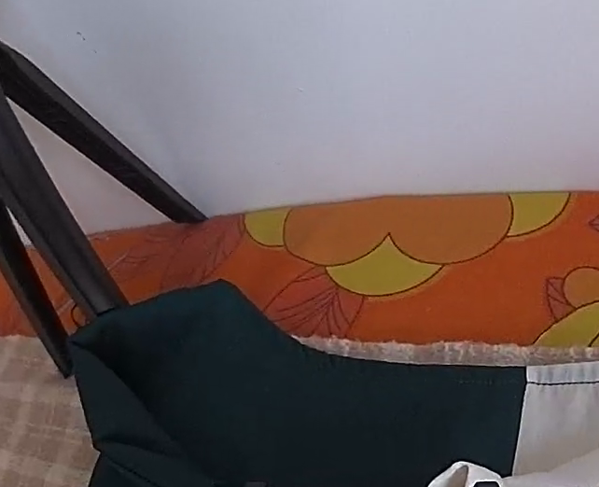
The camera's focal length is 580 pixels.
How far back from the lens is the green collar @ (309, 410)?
That's 19.2 centimeters.
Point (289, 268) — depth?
26.3 centimeters from the camera.
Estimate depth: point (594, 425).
Close to 15.4 centimeters.
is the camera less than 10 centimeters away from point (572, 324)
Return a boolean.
False
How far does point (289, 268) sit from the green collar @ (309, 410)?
approx 8.5 centimeters
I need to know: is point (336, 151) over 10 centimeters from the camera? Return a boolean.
True
